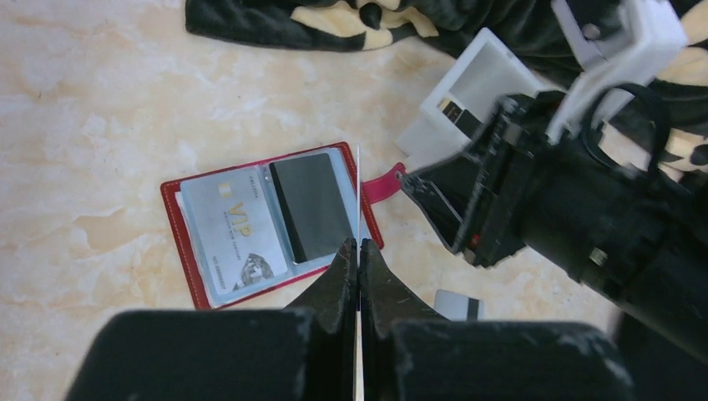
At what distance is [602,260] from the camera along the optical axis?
6.35 inches

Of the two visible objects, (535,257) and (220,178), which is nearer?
(220,178)

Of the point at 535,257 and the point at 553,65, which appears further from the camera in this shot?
the point at 553,65

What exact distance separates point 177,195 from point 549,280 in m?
0.375

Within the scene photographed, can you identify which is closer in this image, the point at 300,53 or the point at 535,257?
the point at 300,53

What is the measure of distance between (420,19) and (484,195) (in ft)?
0.827

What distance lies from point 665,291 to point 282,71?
31.2cm

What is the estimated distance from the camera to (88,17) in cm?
28.1

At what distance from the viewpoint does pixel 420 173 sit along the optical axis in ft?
0.847

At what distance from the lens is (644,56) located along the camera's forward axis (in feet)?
0.480

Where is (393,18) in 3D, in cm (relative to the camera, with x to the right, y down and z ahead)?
(3.4, -18.6, 36.7)

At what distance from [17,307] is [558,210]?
1.064ft

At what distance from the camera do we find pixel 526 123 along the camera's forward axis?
0.169m

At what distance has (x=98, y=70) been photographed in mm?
275

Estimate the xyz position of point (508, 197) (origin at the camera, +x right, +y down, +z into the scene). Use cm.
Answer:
(7.5, -0.2, 18.2)

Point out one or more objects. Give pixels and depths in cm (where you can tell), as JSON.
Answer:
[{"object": "credit card", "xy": [359, 191]}, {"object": "open card holder", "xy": [233, 221], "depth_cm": 27.5}]

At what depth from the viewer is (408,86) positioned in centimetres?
38.1

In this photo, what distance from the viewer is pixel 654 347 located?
0.378m
